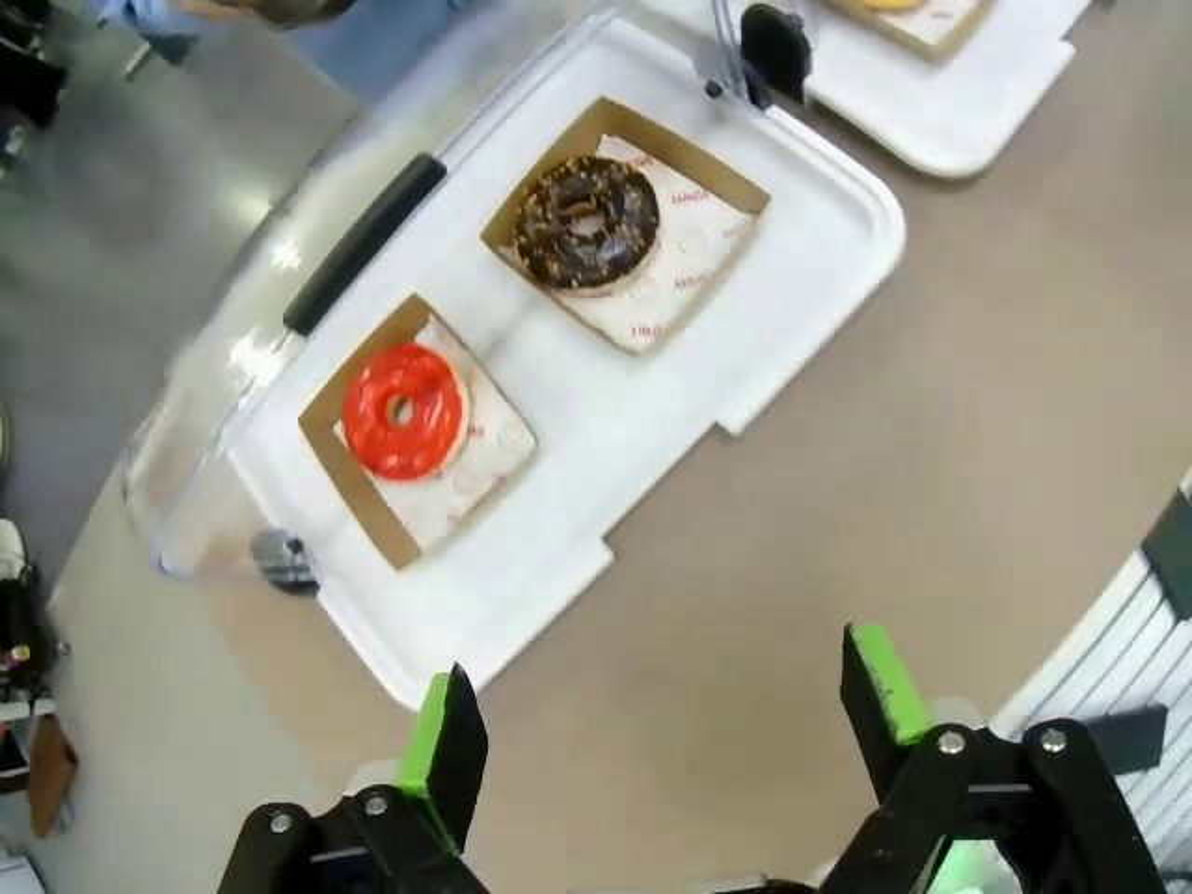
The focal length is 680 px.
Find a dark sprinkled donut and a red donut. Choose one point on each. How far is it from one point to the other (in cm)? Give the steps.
Dark sprinkled donut: pixel (585, 228), depth ≈ 41.5 cm
Red donut: pixel (406, 401), depth ≈ 43.4 cm
Gap in the image plane ≈ 16.1 cm
Depth gap = 43.4 - 41.5 = 1.9 cm
Distance = √(gap in the image plane² + depth gap²) = √(16.1² + 1.9²) = 16.2 cm
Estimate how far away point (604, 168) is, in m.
0.41
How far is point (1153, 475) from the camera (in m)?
0.33
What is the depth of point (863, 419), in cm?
38.5
